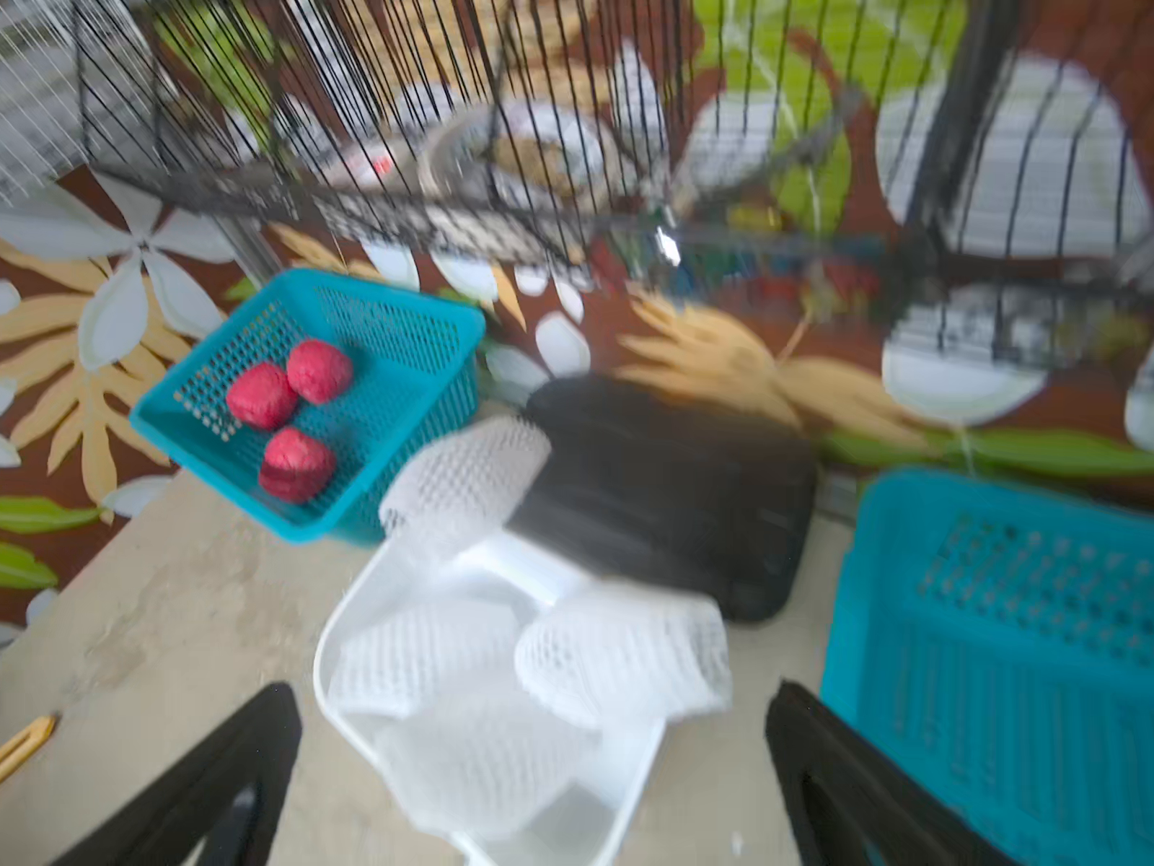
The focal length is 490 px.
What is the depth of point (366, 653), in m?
0.344
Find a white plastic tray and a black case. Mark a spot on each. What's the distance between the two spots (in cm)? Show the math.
White plastic tray: pixel (506, 569), depth ≈ 41.7 cm
Black case: pixel (670, 494), depth ≈ 36.3 cm
Offset in the image plane ≈ 14.1 cm
Depth offset = 41.7 - 36.3 = 5.4 cm
Distance = √(offset in the image plane² + depth offset²) = √(14.1² + 5.4²) = 15.1 cm
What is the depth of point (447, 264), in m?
0.490
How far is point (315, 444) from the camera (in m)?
0.503
